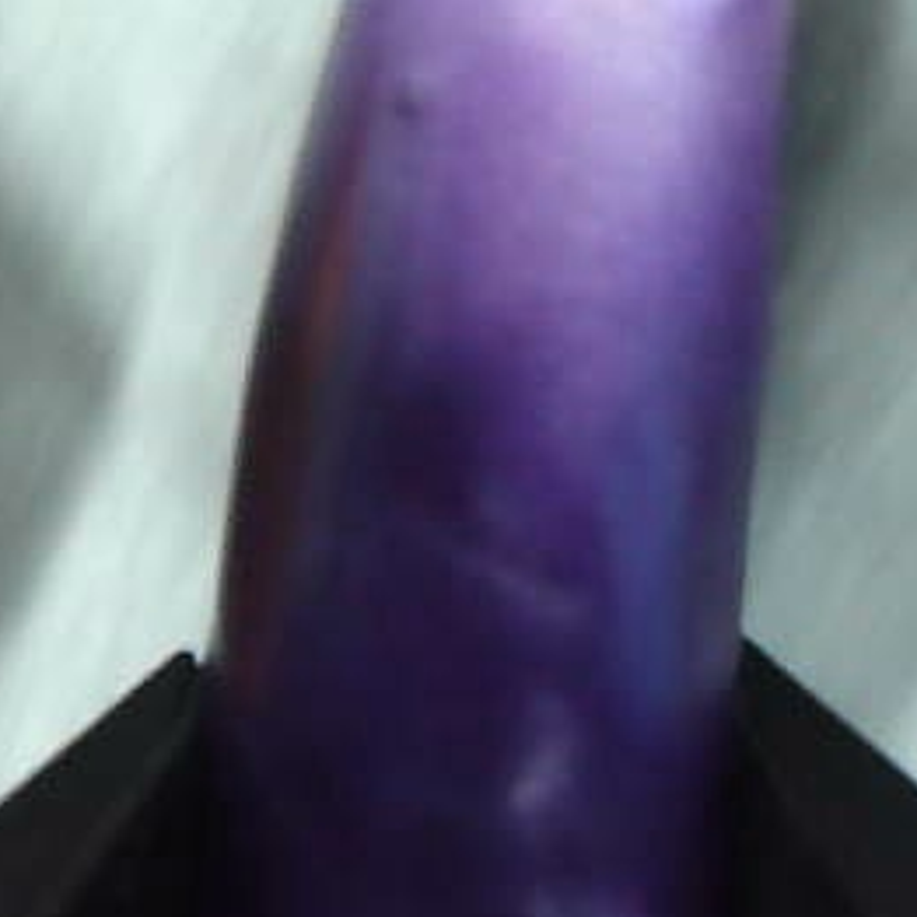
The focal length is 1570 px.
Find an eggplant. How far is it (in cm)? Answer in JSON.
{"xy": [488, 509], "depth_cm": 8.7}
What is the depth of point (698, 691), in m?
0.092
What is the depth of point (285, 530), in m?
0.092
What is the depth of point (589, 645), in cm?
8.8
